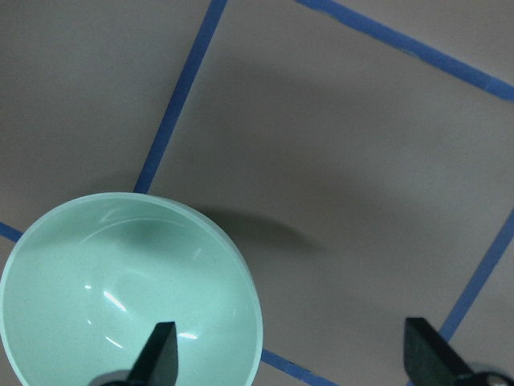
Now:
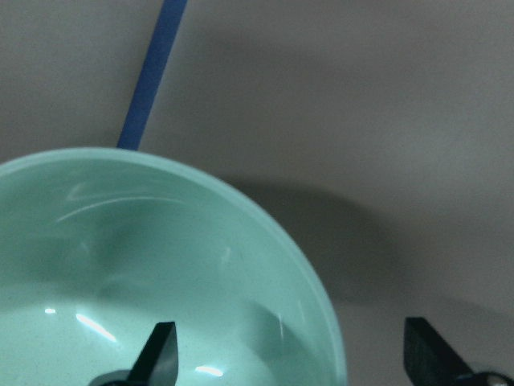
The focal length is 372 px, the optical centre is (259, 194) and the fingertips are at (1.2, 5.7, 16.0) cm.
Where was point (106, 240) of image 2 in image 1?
[125, 245]
